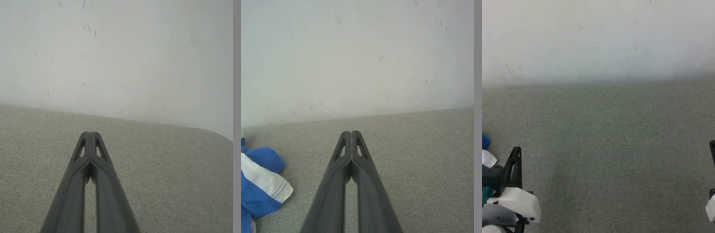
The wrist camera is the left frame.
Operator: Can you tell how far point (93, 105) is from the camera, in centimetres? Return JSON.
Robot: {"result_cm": 55.1}
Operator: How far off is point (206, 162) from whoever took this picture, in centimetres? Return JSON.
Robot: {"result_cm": 35.3}
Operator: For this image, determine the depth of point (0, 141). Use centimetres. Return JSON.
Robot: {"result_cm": 28.2}
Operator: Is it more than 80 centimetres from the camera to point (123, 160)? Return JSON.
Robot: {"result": false}
